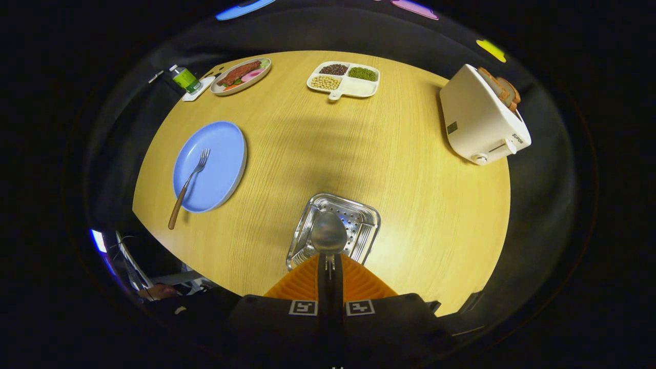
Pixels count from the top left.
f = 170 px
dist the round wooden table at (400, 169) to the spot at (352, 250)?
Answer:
17.1 centimetres
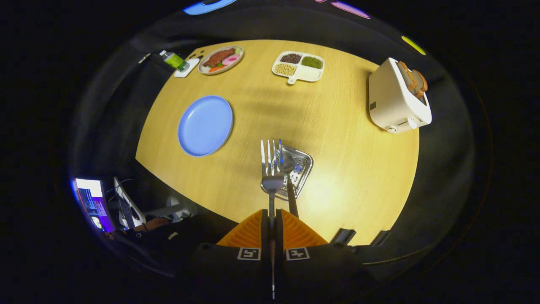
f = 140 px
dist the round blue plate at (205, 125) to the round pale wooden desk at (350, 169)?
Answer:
43.7 centimetres
